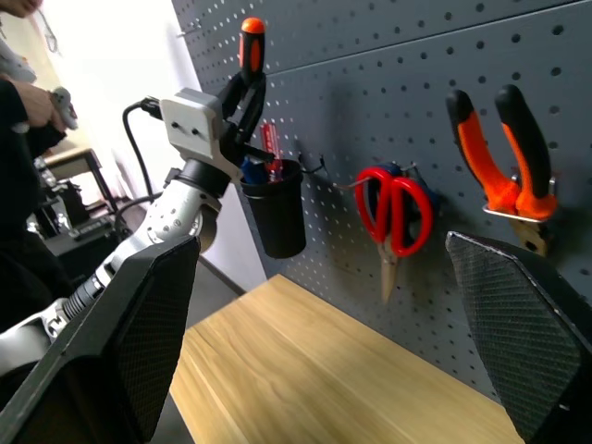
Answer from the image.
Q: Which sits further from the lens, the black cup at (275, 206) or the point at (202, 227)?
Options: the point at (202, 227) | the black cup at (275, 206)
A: the black cup at (275, 206)
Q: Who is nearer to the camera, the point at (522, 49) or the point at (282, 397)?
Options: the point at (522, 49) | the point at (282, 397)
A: the point at (522, 49)
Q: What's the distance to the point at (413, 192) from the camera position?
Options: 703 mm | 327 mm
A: 327 mm
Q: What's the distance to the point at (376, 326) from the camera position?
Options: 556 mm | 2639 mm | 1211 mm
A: 556 mm
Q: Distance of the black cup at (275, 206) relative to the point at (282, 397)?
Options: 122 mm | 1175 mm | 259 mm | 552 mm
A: 259 mm
